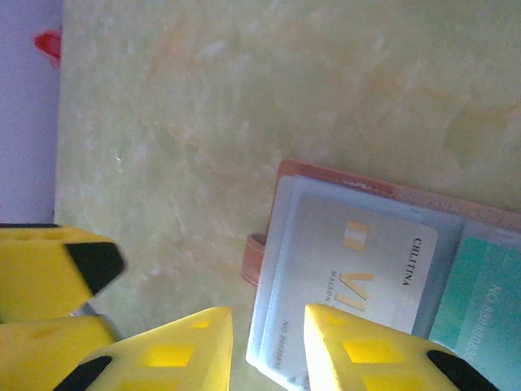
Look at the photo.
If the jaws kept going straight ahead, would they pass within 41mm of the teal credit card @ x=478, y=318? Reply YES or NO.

NO

